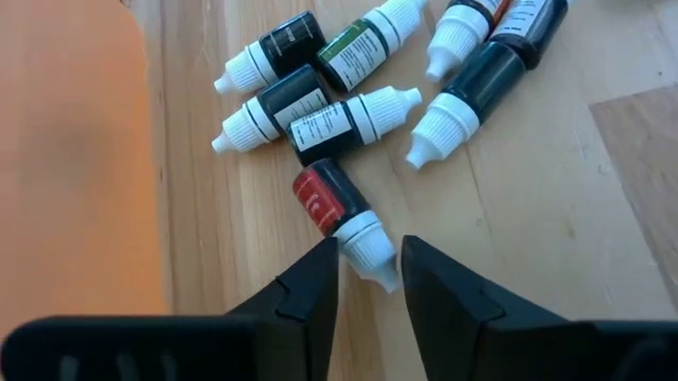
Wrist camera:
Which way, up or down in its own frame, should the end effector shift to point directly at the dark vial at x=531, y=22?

up

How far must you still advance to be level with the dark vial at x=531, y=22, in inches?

about 1.0 in

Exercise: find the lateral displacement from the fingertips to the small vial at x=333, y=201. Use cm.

left: 1.3 cm

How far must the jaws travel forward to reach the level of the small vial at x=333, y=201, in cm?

about 0.6 cm

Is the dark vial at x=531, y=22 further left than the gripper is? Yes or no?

no

